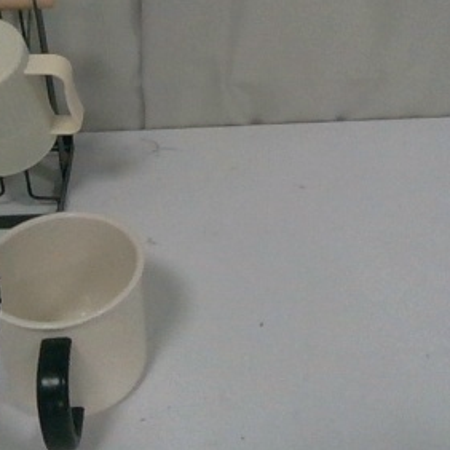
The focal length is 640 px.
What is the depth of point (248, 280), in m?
0.47
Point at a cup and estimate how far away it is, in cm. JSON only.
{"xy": [69, 268], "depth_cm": 42.4}
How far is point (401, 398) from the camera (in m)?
0.38
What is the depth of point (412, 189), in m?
0.56
